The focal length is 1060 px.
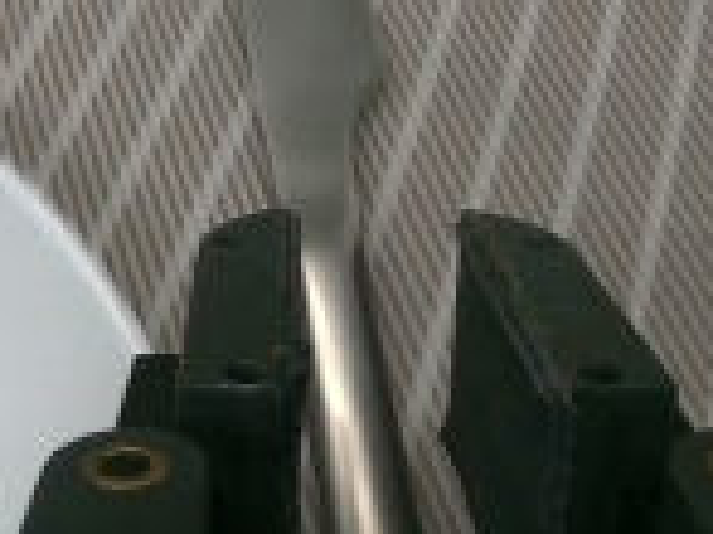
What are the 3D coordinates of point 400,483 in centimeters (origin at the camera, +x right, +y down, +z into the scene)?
(0.5, 2.5, 12.2)

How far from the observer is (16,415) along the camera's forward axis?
0.129 metres

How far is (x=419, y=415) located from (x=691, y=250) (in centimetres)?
5.0

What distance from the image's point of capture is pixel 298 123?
0.161m

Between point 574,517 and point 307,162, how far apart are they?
91mm

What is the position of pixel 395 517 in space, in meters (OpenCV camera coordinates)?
(0.004, 0.028, 0.118)

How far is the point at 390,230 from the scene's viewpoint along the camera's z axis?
155 mm

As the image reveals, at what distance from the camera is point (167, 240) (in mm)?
153

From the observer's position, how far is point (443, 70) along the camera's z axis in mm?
168

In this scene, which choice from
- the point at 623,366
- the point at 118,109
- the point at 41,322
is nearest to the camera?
the point at 623,366

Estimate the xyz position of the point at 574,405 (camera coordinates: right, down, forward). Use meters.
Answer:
(0.015, 0.010, 0.075)

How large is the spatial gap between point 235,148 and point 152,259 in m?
0.022

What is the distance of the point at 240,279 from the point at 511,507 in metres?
0.029

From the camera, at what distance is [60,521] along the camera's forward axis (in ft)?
0.210

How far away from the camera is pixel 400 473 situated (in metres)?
0.123

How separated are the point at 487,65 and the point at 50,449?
8.9cm

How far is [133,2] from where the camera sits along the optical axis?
0.172 meters

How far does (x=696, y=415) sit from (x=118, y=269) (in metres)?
0.082

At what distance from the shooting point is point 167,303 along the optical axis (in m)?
0.148

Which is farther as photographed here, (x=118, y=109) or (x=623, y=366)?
(x=118, y=109)

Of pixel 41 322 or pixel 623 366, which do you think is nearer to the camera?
pixel 623 366

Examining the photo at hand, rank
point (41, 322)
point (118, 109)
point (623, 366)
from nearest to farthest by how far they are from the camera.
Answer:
1. point (623, 366)
2. point (41, 322)
3. point (118, 109)
